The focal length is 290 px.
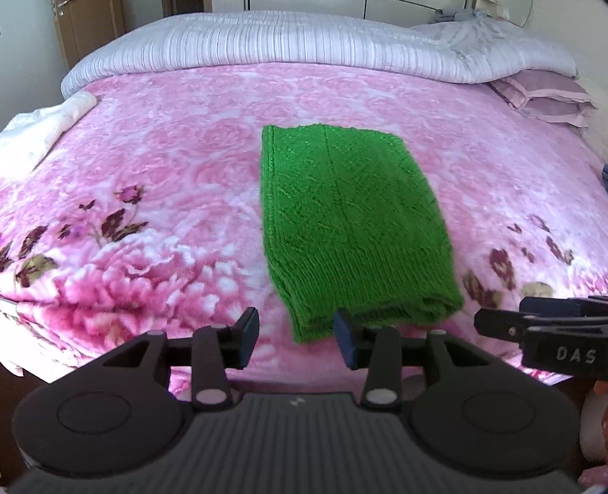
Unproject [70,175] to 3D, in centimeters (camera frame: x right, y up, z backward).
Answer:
(-38.3, 11.9, -35.9)

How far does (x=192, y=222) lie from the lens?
307mm

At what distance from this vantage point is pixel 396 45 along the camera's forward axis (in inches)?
27.41

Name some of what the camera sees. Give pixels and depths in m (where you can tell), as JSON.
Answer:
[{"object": "green knitted garment", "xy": [350, 225], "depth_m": 0.278}, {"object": "grey-white striped quilt", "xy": [303, 42], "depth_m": 0.675}, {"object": "white cloth", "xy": [38, 128]}, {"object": "pink flowered blanket", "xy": [167, 182], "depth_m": 0.355}]

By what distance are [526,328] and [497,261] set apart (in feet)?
0.648

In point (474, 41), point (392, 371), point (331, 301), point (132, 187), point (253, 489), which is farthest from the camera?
point (474, 41)

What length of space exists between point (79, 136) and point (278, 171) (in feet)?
1.549

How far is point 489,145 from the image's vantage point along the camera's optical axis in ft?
1.723

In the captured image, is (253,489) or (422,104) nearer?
(253,489)

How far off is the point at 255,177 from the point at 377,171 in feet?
0.506

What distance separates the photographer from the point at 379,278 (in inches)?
9.76

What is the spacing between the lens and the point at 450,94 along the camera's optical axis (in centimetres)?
69.1

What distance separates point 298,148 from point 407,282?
0.206 meters

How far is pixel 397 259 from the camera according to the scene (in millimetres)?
258

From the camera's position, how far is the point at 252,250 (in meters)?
0.289

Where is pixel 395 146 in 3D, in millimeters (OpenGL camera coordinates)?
(122, 132, -360)

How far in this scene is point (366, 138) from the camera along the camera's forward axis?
1.187 feet

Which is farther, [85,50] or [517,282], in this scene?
[85,50]
